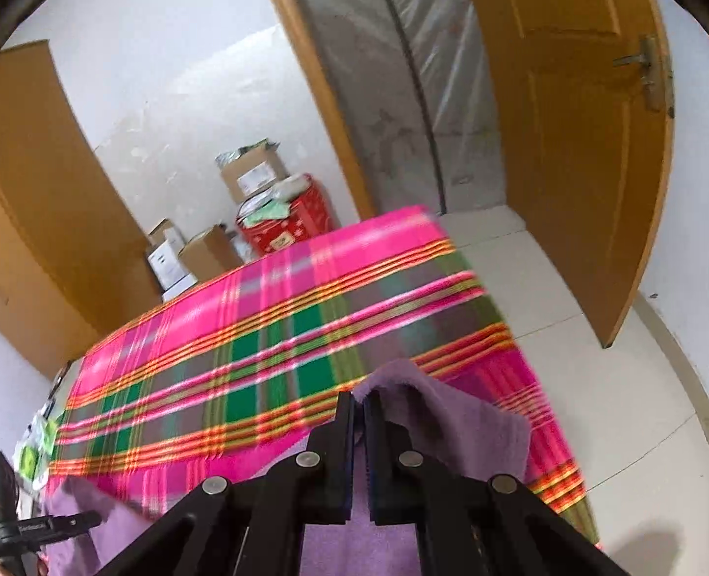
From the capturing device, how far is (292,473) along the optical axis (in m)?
0.07

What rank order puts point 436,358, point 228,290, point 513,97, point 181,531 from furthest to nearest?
point 513,97
point 228,290
point 436,358
point 181,531

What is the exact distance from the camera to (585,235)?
0.82 m

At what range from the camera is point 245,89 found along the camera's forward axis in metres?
0.88

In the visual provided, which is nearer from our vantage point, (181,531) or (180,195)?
(181,531)

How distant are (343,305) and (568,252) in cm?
109.9

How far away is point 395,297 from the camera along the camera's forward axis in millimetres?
301

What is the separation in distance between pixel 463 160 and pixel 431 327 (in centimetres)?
145.8

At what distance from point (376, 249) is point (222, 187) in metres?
1.01

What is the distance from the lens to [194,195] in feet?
3.65

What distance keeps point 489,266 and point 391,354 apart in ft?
3.84

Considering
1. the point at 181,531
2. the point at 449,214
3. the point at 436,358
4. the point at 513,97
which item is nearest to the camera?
the point at 181,531

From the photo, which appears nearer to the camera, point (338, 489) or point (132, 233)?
point (338, 489)

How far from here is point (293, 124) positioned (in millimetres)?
998

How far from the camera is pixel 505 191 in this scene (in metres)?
1.54

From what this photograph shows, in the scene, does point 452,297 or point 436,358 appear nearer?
point 436,358

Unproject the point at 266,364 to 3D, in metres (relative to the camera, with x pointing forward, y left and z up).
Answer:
(0.288, 0.089, -0.076)

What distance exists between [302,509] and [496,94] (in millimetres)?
1652

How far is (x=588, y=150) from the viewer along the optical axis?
0.64 m

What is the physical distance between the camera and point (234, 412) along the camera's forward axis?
25.5cm

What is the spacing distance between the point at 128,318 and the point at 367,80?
142.0cm

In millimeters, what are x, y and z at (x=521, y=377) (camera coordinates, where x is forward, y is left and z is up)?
(194, -126, -65)

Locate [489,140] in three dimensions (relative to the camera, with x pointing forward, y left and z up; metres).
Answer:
(1.344, -0.702, 0.799)
